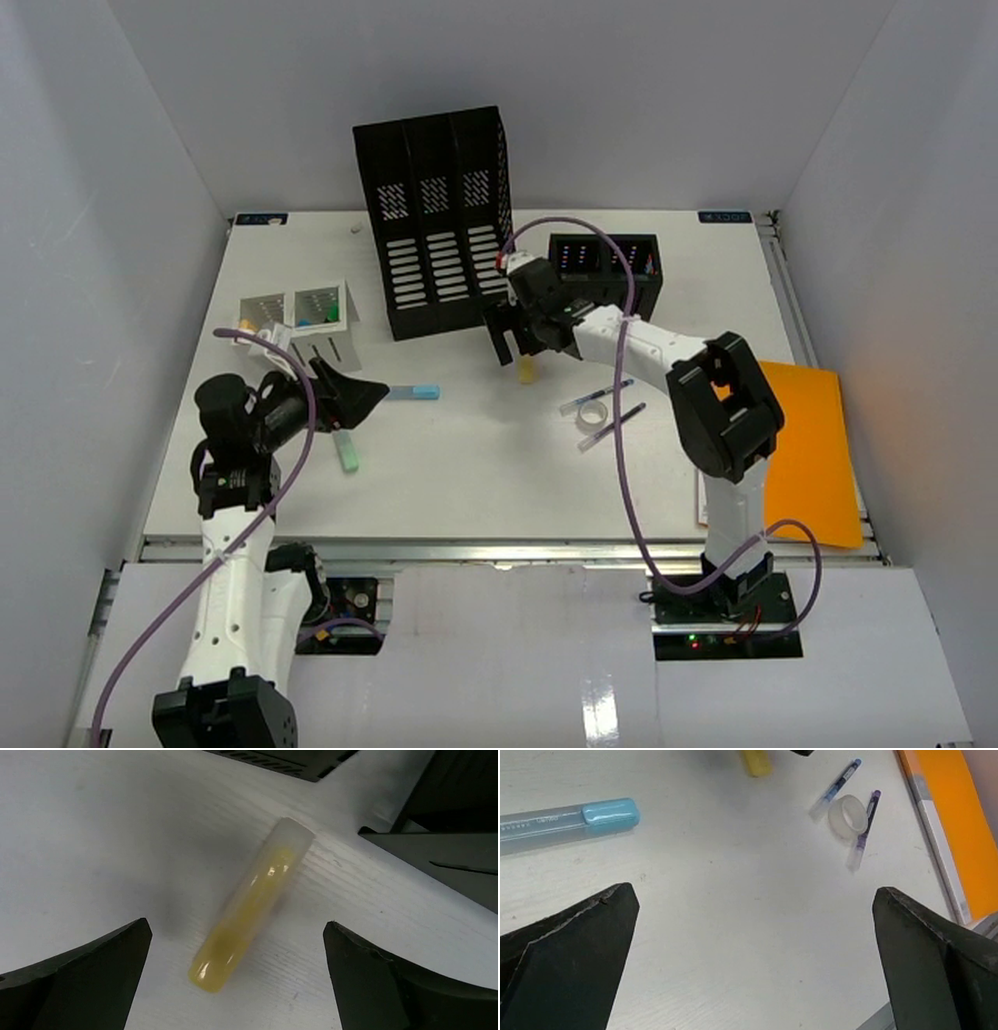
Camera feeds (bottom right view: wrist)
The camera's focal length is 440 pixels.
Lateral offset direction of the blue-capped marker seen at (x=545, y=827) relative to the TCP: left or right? Left
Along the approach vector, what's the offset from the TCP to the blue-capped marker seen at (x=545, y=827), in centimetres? 11.3 centimetres
